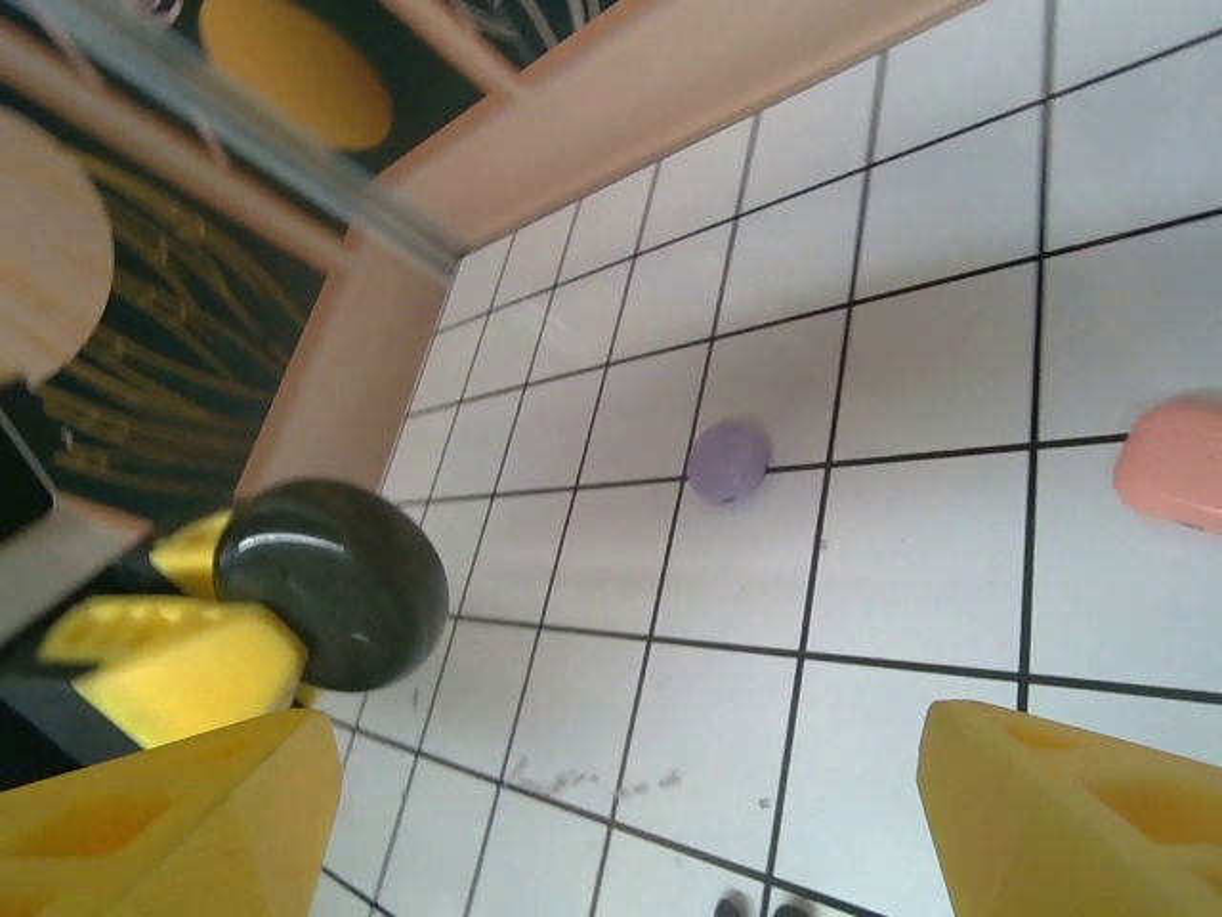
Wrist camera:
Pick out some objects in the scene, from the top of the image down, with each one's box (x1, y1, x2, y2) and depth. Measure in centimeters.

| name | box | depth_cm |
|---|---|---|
| pink soap bar | [1115, 397, 1222, 533] | 27.2 |
| purple round object | [687, 420, 771, 504] | 42.1 |

